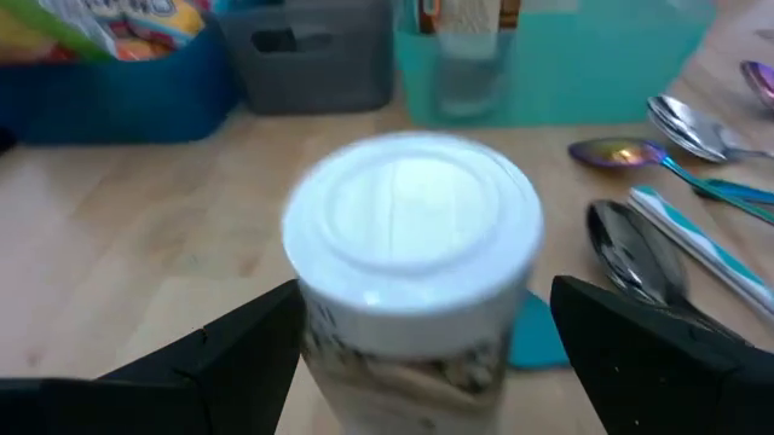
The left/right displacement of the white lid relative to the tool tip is 5 mm to the left.
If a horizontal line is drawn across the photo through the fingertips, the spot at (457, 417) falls below it.
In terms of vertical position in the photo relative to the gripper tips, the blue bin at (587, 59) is further up.
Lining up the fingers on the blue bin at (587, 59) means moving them 108 mm to the right and 67 mm up.
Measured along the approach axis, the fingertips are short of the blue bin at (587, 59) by 157 mm.
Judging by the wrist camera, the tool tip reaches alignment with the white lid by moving up.
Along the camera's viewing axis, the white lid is 83 mm out.
